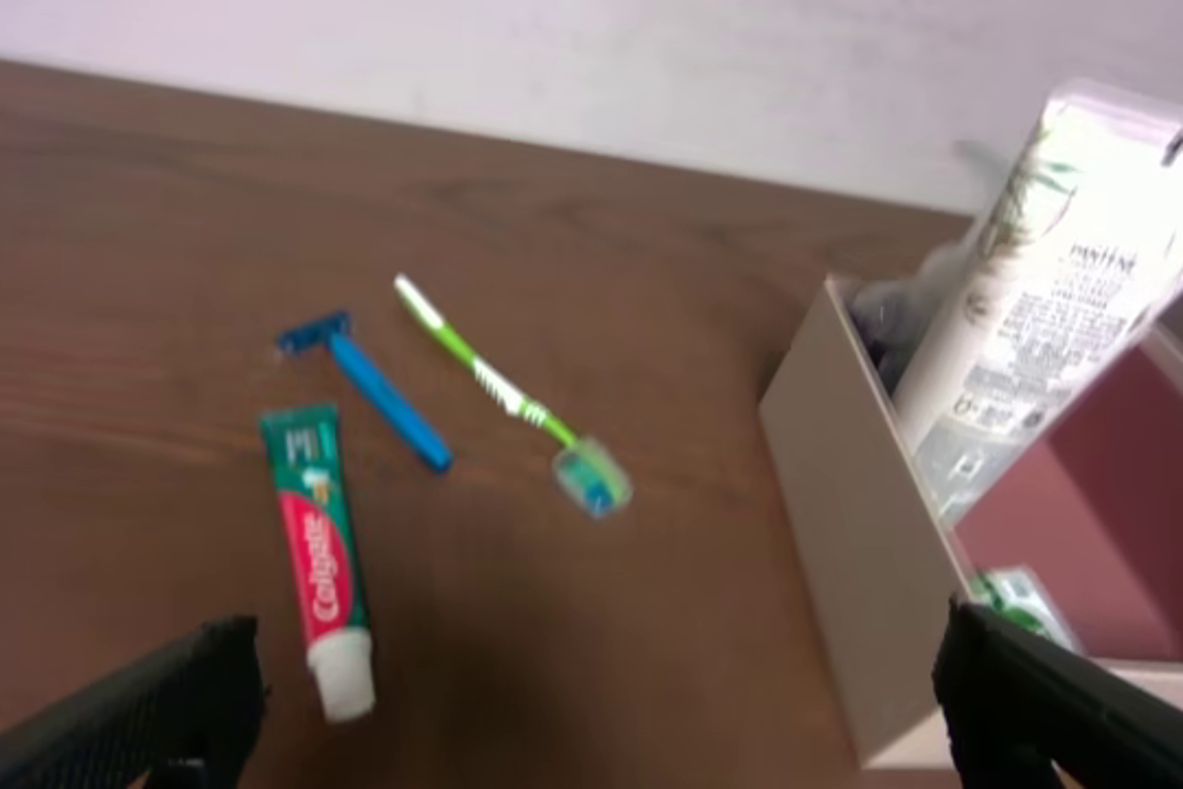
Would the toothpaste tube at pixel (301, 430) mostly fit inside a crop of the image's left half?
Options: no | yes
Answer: yes
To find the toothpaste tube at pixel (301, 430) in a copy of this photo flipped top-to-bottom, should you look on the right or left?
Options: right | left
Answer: left
